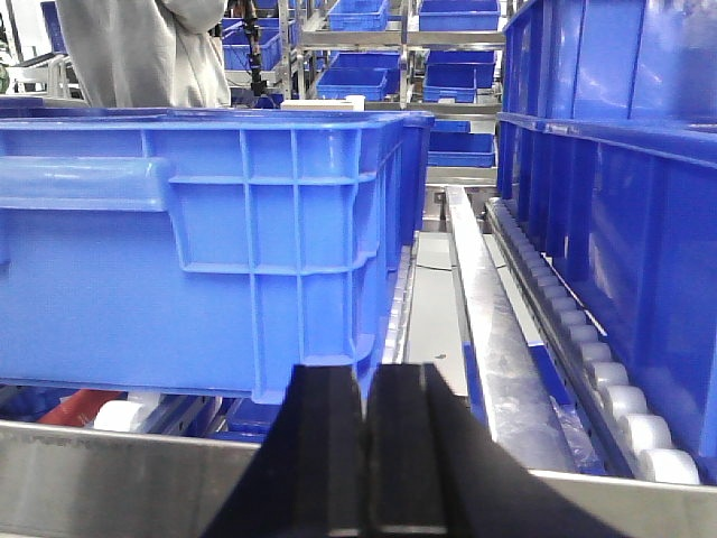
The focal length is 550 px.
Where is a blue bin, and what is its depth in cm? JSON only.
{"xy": [203, 248], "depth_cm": 30.2}
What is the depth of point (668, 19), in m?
0.641
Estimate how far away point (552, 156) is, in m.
0.655
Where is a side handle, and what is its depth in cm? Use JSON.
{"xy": [84, 185], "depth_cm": 28.6}
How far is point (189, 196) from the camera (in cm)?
29.3
